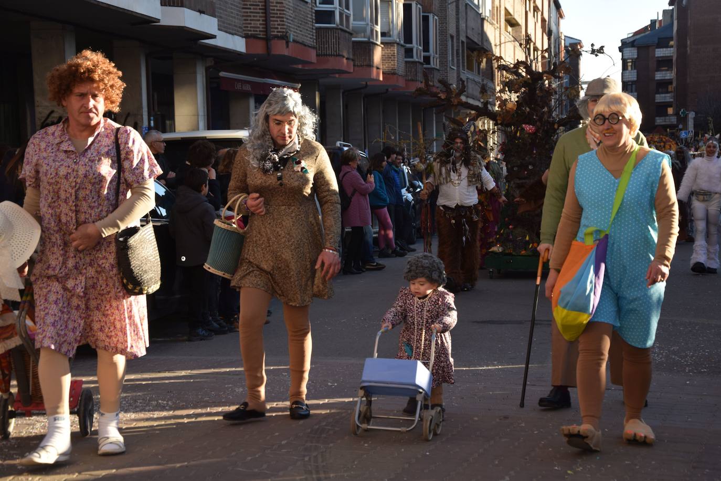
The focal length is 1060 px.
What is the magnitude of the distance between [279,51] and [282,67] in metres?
3.51

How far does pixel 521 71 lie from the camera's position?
12.9 metres

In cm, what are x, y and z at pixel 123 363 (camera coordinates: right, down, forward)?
(-126, 65, 561)

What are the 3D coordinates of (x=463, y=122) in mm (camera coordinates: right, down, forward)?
(1259, -1445, 12922)

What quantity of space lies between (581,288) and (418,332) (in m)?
1.22

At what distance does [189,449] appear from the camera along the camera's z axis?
5.60 metres

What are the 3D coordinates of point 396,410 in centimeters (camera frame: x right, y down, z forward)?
(22, 105, 652)

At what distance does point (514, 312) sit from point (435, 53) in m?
36.3

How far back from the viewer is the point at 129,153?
5.54m

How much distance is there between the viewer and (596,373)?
5.32 metres

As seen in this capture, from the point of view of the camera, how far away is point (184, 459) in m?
5.41

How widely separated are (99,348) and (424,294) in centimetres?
186

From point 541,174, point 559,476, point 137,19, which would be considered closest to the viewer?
point 559,476

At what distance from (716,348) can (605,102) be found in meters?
4.02

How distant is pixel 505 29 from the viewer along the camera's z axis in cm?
7119

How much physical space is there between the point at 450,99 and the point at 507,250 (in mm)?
3424

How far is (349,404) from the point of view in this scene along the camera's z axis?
21.8ft

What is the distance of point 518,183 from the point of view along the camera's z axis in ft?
43.9

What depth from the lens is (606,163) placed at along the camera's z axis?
5.44 m

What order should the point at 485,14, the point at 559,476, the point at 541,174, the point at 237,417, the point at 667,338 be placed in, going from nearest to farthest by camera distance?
1. the point at 559,476
2. the point at 237,417
3. the point at 667,338
4. the point at 541,174
5. the point at 485,14

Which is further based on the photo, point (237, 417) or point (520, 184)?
point (520, 184)

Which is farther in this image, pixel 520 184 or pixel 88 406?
pixel 520 184

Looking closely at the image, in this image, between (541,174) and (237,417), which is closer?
(237,417)
